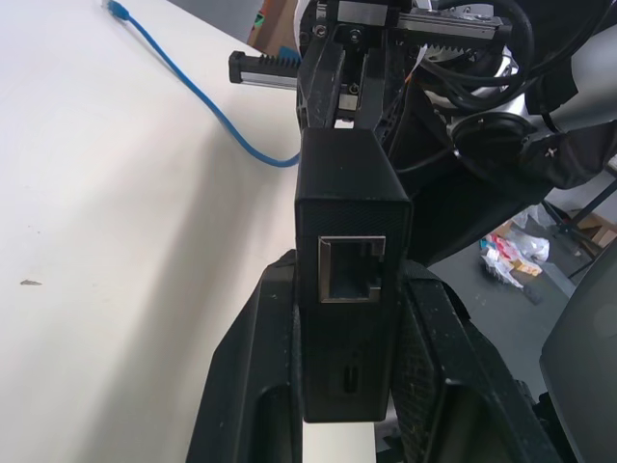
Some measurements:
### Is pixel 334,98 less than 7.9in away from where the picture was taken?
yes

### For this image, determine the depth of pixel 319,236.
3in

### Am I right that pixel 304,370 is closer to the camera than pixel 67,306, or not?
yes

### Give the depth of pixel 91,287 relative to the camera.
7in

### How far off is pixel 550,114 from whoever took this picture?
12in

